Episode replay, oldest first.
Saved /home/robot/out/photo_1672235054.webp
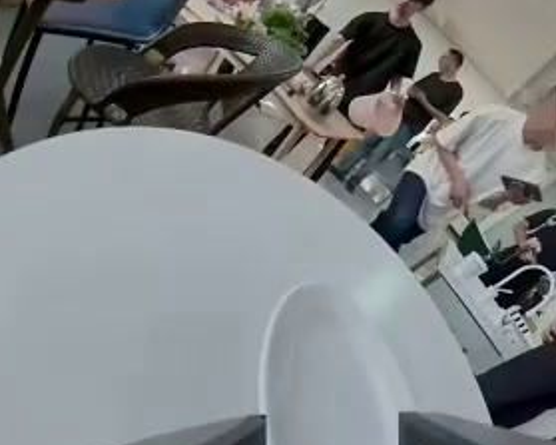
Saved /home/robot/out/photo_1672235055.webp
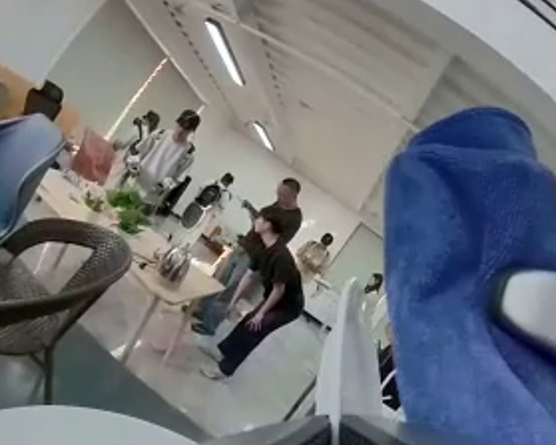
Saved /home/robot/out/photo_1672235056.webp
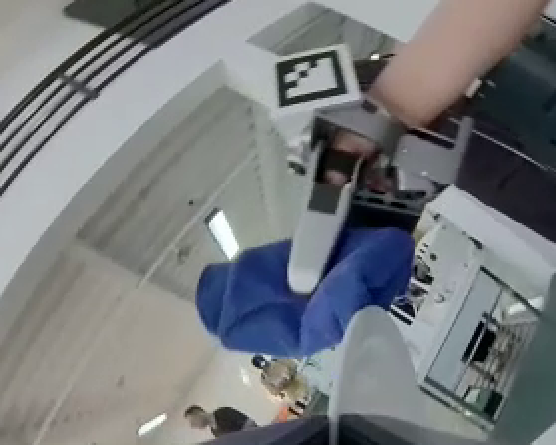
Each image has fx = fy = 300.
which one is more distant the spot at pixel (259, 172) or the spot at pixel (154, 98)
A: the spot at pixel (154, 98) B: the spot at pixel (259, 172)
B
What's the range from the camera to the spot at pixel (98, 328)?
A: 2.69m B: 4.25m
A
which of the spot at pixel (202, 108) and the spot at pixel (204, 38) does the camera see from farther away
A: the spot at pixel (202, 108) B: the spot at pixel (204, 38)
A
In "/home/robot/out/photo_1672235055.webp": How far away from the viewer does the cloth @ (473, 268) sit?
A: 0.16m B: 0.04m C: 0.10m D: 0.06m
C
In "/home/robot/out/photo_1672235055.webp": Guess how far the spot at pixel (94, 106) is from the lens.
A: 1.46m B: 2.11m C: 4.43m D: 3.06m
C
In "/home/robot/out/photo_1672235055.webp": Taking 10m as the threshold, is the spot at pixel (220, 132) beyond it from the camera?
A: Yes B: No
B
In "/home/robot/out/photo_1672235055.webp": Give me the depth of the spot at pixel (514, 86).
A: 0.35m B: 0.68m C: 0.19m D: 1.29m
D
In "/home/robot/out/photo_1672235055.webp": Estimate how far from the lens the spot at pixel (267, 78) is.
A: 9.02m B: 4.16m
B
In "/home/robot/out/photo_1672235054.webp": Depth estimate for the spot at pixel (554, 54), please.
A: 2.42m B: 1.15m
A
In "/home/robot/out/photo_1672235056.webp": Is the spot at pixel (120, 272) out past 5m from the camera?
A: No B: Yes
A
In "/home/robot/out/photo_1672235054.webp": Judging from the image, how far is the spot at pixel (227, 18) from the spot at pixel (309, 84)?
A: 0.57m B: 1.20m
A
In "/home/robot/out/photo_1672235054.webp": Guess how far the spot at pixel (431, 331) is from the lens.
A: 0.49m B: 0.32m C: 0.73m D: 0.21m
B
